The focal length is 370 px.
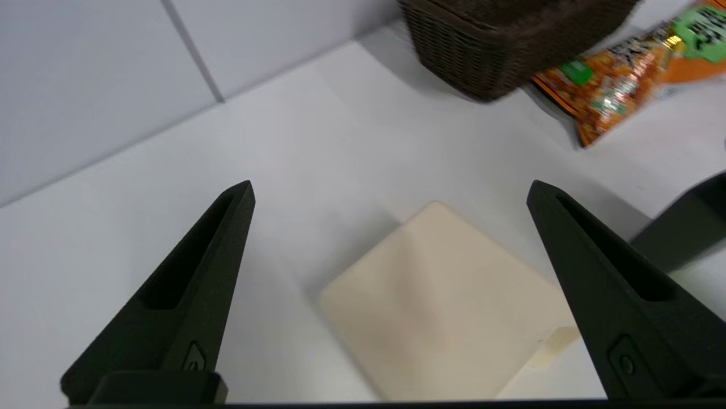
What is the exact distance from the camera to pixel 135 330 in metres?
0.07

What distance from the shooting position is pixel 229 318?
315 millimetres

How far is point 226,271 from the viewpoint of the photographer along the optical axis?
95 millimetres

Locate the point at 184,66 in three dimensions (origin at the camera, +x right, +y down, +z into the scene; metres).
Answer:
(-0.212, -0.164, 0.418)

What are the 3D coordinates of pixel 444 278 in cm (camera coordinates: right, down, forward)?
(4.5, 4.1, 21.7)

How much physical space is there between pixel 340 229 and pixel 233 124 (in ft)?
0.70

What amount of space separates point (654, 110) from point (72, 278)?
2.044 ft

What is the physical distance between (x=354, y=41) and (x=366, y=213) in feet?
0.96

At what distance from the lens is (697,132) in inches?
14.46

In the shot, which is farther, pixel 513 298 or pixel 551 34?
pixel 551 34

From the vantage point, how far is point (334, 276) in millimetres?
325

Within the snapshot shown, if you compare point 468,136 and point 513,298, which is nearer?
point 513,298

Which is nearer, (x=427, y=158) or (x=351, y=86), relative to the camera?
(x=427, y=158)

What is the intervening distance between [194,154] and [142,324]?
406mm

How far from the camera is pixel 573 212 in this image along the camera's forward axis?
0.10m

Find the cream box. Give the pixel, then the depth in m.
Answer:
(448, 301), 0.209 m

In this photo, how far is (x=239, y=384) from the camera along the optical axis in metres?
0.28

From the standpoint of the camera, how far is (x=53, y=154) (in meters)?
0.40

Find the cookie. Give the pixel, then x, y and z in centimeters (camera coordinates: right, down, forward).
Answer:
[618, 80], at (23.6, -12.2, 34.2)
